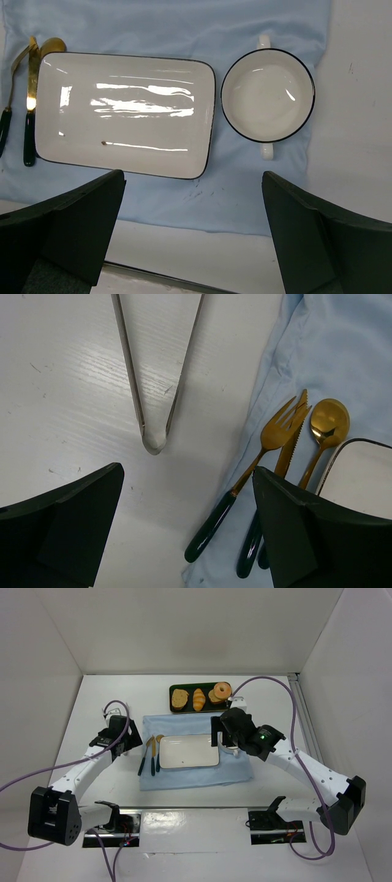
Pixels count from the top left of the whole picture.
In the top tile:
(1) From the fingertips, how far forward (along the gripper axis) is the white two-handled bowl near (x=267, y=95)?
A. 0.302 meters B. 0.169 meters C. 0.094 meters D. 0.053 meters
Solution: B.
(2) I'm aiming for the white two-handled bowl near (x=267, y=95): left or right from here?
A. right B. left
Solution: A.
